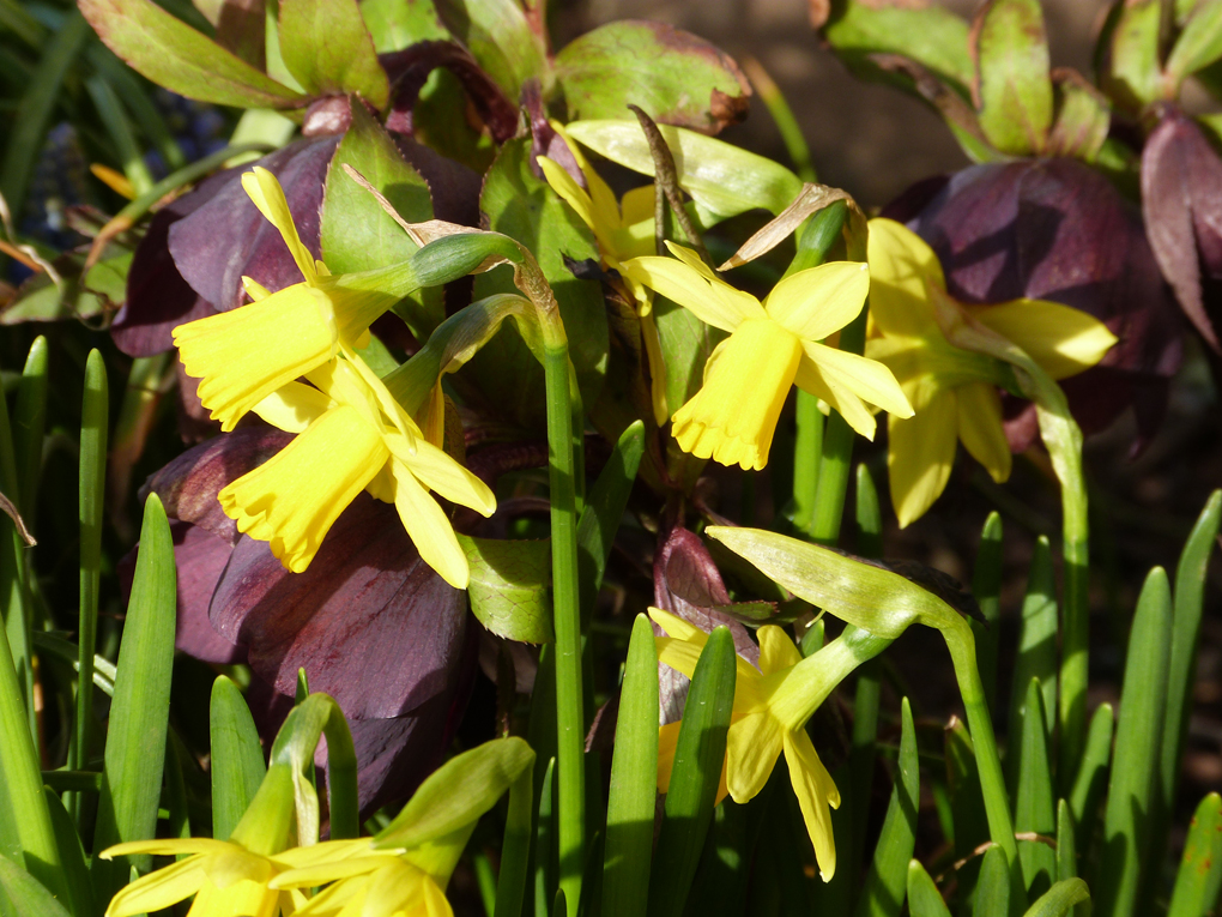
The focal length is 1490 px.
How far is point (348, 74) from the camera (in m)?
0.307
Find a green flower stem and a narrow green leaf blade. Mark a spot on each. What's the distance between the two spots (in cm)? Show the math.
Green flower stem: pixel (985, 747), depth ≈ 25.7 cm
Narrow green leaf blade: pixel (138, 707), depth ≈ 25.1 cm
Difference across the image ≈ 14.4 cm
Depth difference = 25.7 − 25.1 = 0.6 cm
Total distance = √(difference across the image² + depth difference²) = √(14.4² + 0.6²) = 14.4 cm
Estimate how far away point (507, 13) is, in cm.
32.6
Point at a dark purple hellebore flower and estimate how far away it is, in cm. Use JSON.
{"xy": [324, 617], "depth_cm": 26.3}
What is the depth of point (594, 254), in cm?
27.6
